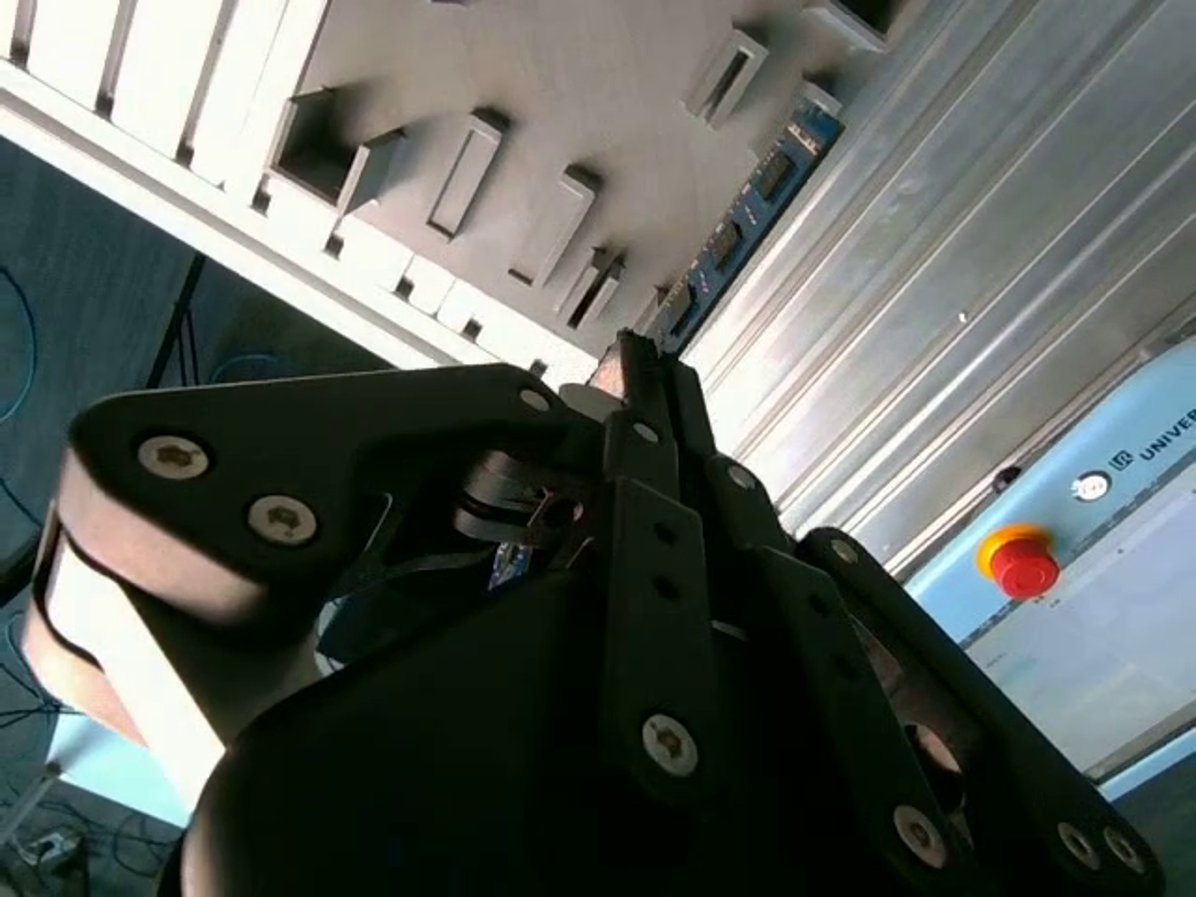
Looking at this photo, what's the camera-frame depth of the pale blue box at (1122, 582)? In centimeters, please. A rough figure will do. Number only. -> 39
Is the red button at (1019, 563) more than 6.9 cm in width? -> nope
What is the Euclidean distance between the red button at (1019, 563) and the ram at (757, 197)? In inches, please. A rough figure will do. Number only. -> 11
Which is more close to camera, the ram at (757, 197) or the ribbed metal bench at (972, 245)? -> ram
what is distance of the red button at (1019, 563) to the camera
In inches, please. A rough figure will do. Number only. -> 14
